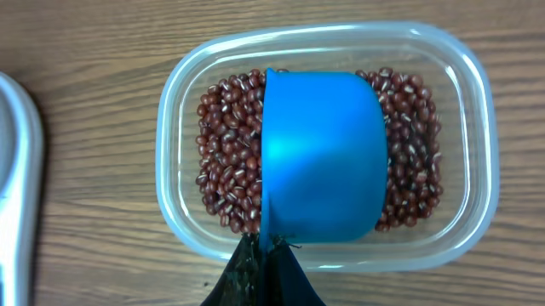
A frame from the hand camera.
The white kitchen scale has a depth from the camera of 0.217 m.
